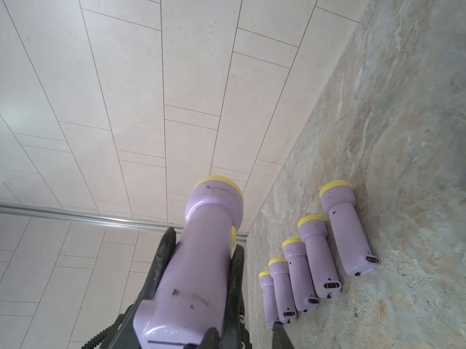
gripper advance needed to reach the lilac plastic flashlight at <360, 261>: 15.9cm.
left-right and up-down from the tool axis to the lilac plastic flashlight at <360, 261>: 14.4cm right and 9.1cm down.
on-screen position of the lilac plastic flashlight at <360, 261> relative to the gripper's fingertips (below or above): Above.
